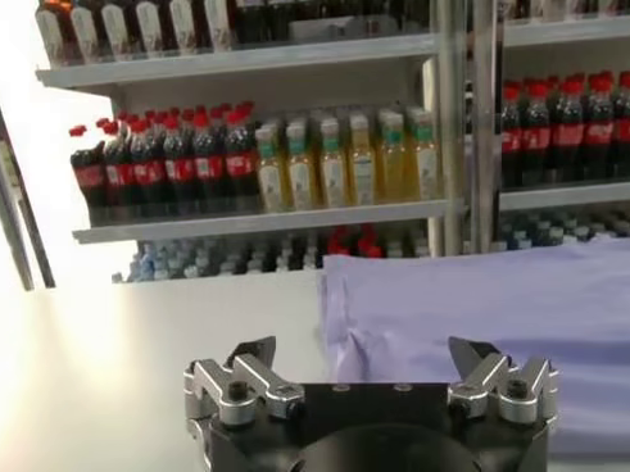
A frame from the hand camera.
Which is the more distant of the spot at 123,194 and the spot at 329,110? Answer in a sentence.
Between the spot at 329,110 and the spot at 123,194, the one that lies farther from the camera is the spot at 329,110.
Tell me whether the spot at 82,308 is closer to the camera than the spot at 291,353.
nope
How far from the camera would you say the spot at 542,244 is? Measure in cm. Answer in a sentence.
Measured from the camera, the spot at 542,244 is 105.4 centimetres away.
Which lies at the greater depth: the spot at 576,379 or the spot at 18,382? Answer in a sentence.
Between the spot at 576,379 and the spot at 18,382, the more distant from the lens is the spot at 18,382.
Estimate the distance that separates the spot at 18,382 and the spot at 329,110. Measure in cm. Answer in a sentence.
The real-world distance between the spot at 18,382 and the spot at 329,110 is approximately 100.9 centimetres.
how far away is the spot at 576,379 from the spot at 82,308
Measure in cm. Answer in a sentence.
In the real scene, the spot at 82,308 and the spot at 576,379 are separated by 44.4 centimetres, point to point.
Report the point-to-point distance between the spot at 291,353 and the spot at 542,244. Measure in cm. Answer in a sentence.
The spot at 542,244 lies at a distance from the spot at 291,353 of about 94.5 centimetres.
